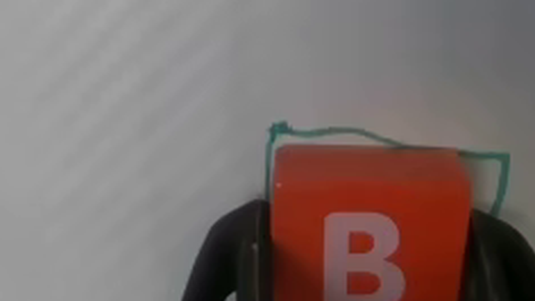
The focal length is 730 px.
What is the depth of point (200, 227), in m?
0.13
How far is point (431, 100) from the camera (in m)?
0.12
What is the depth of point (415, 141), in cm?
12.0
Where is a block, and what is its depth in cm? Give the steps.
Pixel: (368, 202)
Endpoints: (272, 242), (462, 245)
Span in pixels = √((462 - 272)² + (245 - 242)²) = 190 px
True span ≈ 2.9 cm
Distance = focal length × true span / span in pixels = 730 × 2.9 / 190 = 11.1 cm
